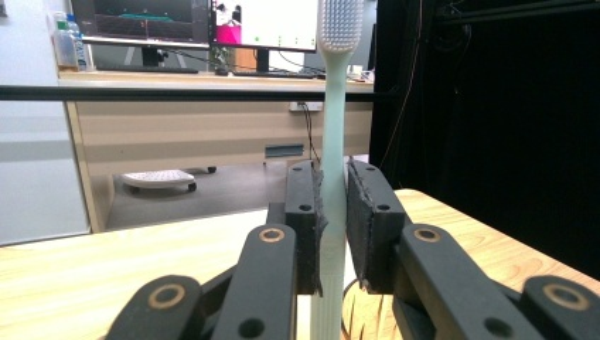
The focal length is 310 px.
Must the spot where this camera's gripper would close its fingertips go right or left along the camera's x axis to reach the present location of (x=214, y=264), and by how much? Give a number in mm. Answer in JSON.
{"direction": "left", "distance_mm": 106}

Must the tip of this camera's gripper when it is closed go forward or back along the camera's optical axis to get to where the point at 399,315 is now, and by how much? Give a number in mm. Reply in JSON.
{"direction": "back", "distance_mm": 39}

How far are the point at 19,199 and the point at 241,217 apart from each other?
1.25 m

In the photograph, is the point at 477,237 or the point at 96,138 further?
the point at 96,138

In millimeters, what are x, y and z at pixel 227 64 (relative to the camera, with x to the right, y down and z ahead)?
(-421, -618, 1799)

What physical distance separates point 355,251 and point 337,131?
0.04 metres

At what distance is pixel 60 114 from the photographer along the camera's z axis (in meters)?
1.16

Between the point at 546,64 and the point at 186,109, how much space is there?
1.39 metres

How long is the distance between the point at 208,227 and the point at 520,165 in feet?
3.95

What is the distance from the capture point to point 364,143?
1.73m

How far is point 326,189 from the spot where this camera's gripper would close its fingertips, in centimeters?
0.5

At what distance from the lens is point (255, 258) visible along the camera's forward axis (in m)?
0.06

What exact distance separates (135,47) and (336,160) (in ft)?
6.21

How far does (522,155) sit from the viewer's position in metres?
1.13

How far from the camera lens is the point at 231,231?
1.361 feet

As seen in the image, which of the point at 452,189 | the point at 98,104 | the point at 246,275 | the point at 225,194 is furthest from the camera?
the point at 225,194

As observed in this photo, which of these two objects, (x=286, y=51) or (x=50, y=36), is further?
(x=286, y=51)

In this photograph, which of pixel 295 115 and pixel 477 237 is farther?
pixel 295 115

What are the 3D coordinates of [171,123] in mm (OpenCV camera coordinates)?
(-566, -203, 1363)

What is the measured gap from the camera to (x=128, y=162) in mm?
1350

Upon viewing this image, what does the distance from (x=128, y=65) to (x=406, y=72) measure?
137.2 centimetres

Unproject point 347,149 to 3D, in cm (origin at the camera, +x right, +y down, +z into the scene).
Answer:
(27.3, -11.2, 171.8)

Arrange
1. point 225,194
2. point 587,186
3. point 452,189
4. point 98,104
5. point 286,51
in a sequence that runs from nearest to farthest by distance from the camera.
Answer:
1. point 587,186
2. point 98,104
3. point 452,189
4. point 286,51
5. point 225,194

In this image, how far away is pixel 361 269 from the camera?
8.4cm

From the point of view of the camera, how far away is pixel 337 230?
109 mm

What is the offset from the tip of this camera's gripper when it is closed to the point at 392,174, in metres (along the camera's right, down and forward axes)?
(0.452, 0.021, 1.397)

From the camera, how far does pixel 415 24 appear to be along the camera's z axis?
4.208 feet
